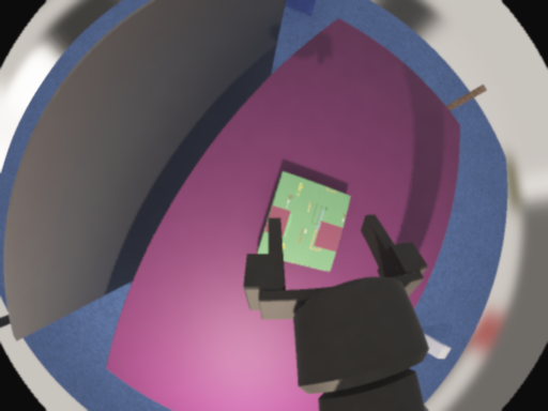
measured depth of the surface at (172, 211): 357 millimeters
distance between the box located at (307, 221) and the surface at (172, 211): 276 millimeters
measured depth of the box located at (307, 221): 364 millimeters
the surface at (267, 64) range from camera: 897 millimeters
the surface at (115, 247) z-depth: 569 millimeters
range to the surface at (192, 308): 345 millimeters
